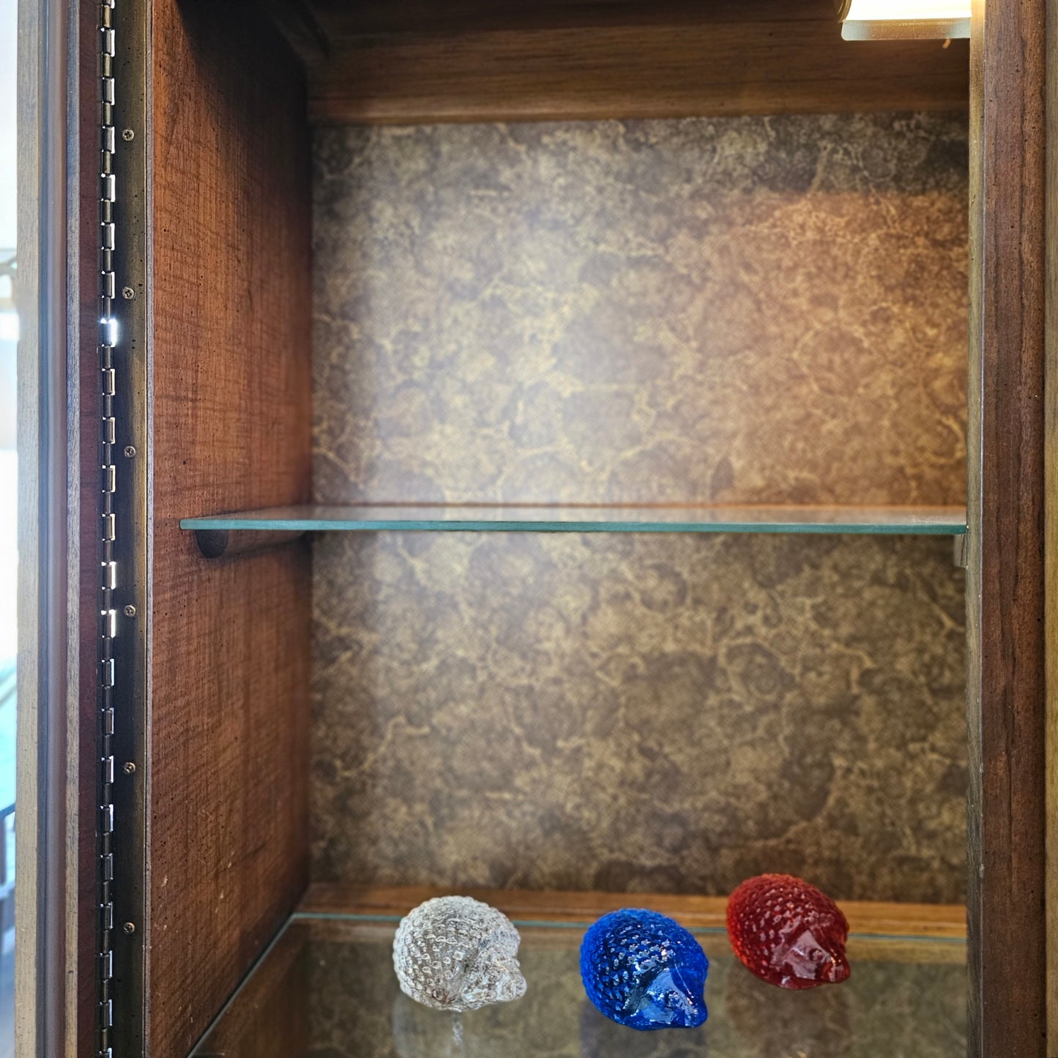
The overall length of the glass shelf edge @ column 572, row 523 works out to 42.6 centimeters.
From the image, the width of the textured glass figurine @ column 458, row 955 is estimated at 7.4 centimeters.
